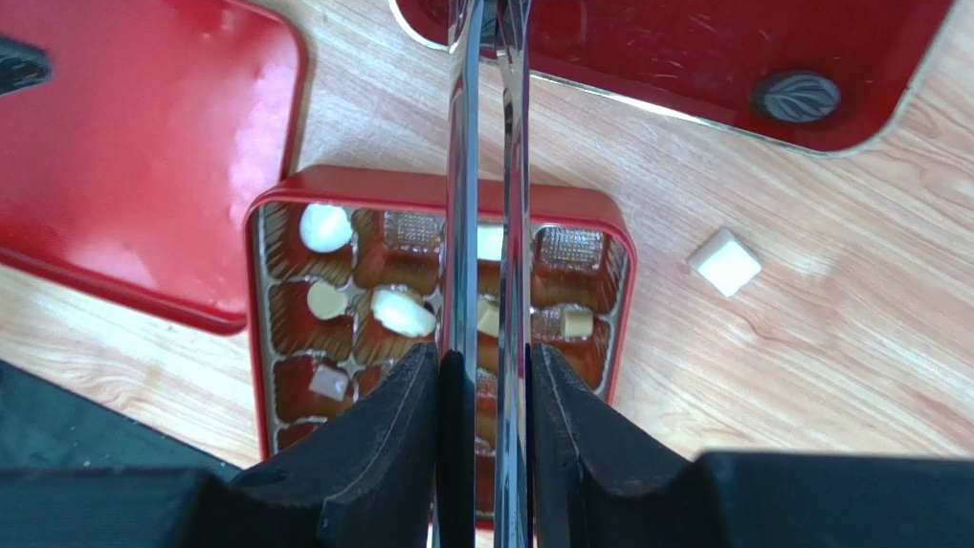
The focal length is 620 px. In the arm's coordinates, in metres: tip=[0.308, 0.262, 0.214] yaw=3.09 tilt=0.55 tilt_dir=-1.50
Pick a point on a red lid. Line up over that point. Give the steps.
Red lid: at (112, 165)
Where the gripper would land: (510, 200)
Error right in the picture: about -0.222 m
Error up in the picture: about 0.019 m
Picture right, in the arm's axes = (cos(yaw), sin(yaw)) = (cos(3.09), sin(3.09)) = (-0.999, 0.052)
Picture up, in the arm's axes = (-sin(yaw), cos(yaw)) = (-0.052, -0.999)
Move = error right * picture right + error up * picture up = -0.222 * (-0.999, 0.052) + 0.019 * (-0.052, -0.999) = (0.221, -0.031) m
Target = tip + move = (0.308, 0.262) + (0.221, -0.031) = (0.529, 0.231) m
Length of the move = sqrt(0.221^2 + (-0.031)^2) = 0.223 m
Lined up already (within 0.02 m)? 0.223 >= 0.02, so no
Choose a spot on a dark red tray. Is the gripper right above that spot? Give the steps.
Dark red tray: at (669, 39)
Where the gripper would land: (510, 200)
Error right in the picture: about 0.075 m
Error up in the picture: about 0.078 m
Picture right, in the arm's axes = (cos(yaw), sin(yaw)) = (cos(3.09), sin(3.09)) = (-0.999, 0.052)
Picture up, in the arm's axes = (-sin(yaw), cos(yaw)) = (-0.052, -0.999)
Move = error right * picture right + error up * picture up = 0.075 * (-0.999, 0.052) + 0.078 * (-0.052, -0.999) = (-0.079, -0.074) m
Target = tip + move = (0.308, 0.262) + (-0.079, -0.074) = (0.229, 0.188) m
Length of the move = sqrt((-0.079)^2 + (-0.074)^2) = 0.108 m
Lined up (within 0.02 m)? 0.108 >= 0.02, so no
